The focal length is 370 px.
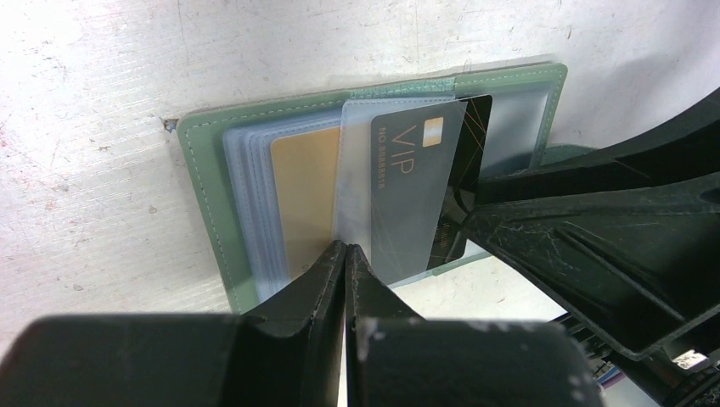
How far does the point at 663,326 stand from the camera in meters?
0.134

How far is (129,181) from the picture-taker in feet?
0.390

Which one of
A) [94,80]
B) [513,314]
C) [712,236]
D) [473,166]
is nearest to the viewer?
[94,80]

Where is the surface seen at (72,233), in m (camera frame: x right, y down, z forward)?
(-0.094, 0.008, 0.120)

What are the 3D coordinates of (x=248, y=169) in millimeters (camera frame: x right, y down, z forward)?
(-38, -14, 129)

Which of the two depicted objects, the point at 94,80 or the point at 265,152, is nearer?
the point at 94,80

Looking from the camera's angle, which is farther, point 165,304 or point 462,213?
point 462,213

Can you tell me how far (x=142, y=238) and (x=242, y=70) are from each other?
0.069 m

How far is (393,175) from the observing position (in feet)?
0.496

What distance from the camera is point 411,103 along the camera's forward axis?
141 mm

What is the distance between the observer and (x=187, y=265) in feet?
0.467

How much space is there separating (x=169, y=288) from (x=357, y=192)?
0.084 m

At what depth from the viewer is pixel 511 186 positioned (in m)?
0.168

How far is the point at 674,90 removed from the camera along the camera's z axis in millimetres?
210

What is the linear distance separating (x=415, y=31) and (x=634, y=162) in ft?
0.346

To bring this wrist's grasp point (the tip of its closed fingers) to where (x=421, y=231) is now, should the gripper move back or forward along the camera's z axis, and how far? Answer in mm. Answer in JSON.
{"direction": "forward", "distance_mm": 25}

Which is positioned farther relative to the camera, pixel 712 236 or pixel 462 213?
pixel 462 213

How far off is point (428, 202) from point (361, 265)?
2.57 inches

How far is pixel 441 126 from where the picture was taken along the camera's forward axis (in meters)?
0.150

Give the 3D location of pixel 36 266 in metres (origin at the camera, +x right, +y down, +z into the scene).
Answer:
(-0.107, 0.019, 0.121)

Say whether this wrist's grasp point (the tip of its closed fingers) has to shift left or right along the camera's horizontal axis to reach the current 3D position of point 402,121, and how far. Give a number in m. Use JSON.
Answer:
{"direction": "right", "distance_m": 0.022}

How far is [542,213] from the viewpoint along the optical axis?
0.452 ft

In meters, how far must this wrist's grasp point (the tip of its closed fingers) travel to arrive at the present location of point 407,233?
0.036

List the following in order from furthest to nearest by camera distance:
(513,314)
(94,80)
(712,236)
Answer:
(513,314) → (712,236) → (94,80)

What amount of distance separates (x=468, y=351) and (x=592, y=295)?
0.477ft

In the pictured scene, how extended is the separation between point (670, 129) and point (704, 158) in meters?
0.017

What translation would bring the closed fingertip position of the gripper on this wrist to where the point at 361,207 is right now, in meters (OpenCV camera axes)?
(0.006, -0.017, 0.004)
